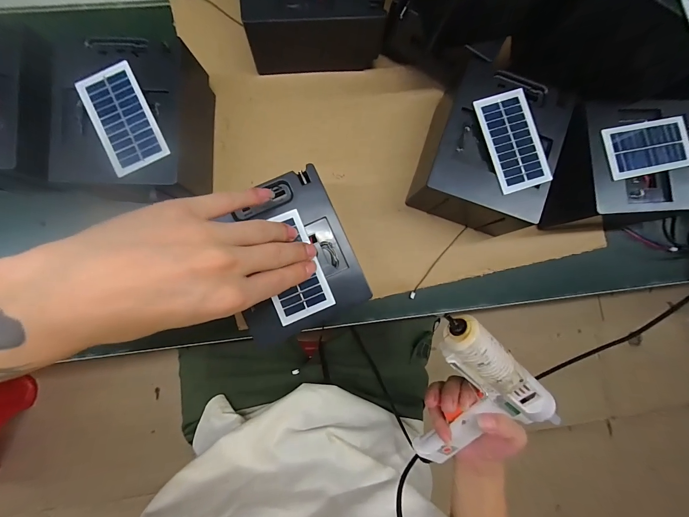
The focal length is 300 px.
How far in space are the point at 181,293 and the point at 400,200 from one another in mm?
263

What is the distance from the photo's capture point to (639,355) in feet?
3.891

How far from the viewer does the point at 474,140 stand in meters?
0.295

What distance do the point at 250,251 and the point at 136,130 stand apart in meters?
0.179

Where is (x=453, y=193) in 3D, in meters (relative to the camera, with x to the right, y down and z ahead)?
(0.106, -0.063, 0.295)

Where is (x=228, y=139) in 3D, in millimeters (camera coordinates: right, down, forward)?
(-133, -137, 348)

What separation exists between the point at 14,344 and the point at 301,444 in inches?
14.54

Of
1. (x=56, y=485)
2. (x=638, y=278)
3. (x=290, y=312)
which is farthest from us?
(x=56, y=485)

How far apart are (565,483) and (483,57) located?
1687 mm

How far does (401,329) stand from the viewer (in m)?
0.524

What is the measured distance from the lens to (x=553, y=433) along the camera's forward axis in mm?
1241

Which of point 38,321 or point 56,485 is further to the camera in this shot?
point 56,485

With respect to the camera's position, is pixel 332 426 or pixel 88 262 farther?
pixel 332 426

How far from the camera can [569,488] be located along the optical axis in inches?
49.52

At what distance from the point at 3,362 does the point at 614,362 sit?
177.4cm

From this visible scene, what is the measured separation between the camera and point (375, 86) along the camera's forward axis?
0.358 meters

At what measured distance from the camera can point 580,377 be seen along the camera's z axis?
47.05 inches

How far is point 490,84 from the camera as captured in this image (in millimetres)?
296

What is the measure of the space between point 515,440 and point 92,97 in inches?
21.17

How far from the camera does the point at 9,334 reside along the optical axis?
0.458 feet

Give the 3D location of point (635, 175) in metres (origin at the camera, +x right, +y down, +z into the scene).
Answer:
(0.287, -0.081, 0.298)

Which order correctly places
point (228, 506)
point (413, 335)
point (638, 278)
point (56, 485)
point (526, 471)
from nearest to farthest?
point (228, 506) → point (638, 278) → point (413, 335) → point (56, 485) → point (526, 471)
